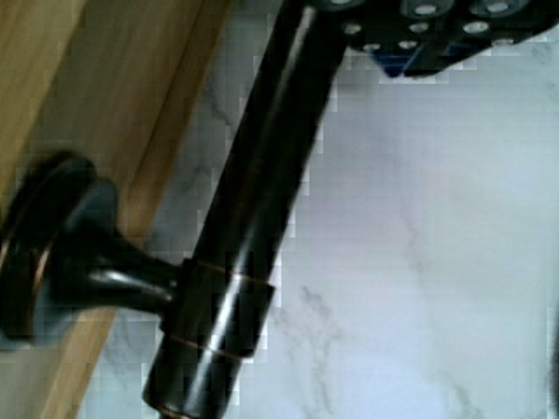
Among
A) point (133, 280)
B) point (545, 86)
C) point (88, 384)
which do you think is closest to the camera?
point (133, 280)

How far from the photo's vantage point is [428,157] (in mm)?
233

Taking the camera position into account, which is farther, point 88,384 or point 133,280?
point 88,384

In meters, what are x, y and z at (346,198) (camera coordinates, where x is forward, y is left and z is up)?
(0.229, -0.029, 0.005)

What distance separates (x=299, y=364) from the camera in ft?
0.71

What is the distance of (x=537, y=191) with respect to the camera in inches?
9.20

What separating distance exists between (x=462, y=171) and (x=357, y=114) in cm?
5.2

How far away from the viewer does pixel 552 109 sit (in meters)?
0.24

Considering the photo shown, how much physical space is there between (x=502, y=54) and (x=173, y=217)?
0.16m

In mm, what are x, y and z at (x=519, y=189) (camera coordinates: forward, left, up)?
(233, -105, 9)

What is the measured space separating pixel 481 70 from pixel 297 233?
4.40 inches

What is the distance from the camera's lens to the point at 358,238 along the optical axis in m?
0.23

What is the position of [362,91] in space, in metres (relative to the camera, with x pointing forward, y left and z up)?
(0.236, -0.037, 0.052)

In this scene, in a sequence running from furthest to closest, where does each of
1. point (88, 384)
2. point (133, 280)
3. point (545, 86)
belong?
point (545, 86) > point (88, 384) > point (133, 280)

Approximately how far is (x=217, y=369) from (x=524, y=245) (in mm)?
166

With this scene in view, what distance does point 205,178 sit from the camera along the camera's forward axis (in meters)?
0.23

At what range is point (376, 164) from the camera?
0.760ft

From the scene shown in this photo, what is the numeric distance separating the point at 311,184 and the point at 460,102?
77mm

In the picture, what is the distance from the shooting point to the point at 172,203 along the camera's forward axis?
0.23 m

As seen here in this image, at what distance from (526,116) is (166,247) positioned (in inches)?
6.62

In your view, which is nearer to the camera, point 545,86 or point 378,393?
point 378,393

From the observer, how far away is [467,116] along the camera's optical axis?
0.778ft
